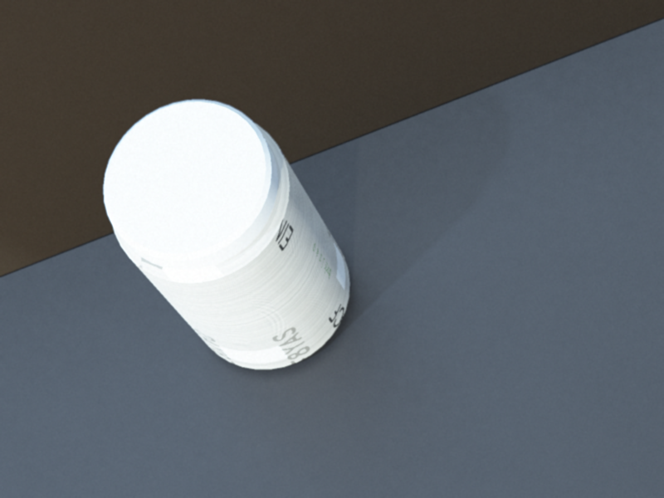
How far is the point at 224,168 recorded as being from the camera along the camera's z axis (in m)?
0.78

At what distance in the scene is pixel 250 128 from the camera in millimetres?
786

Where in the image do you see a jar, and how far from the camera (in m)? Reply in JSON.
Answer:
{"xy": [227, 233], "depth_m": 0.770}

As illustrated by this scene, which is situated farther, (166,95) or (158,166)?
(166,95)

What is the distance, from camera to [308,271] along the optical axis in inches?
32.94

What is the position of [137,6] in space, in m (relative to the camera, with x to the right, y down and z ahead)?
(-0.140, -0.174, 1.357)

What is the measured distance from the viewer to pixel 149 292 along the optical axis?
0.93m

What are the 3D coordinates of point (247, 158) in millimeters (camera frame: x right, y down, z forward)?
(-35, -38, 781)

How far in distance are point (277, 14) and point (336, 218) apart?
1.729 ft

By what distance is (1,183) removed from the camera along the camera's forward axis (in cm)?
152.1

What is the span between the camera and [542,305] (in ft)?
2.90

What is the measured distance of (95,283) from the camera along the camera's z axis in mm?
940

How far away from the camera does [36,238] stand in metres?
1.62

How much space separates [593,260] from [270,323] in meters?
0.16

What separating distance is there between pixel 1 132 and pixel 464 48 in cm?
38.5

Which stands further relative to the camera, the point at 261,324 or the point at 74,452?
the point at 74,452

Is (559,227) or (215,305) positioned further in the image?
(559,227)

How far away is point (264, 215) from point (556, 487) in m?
0.19
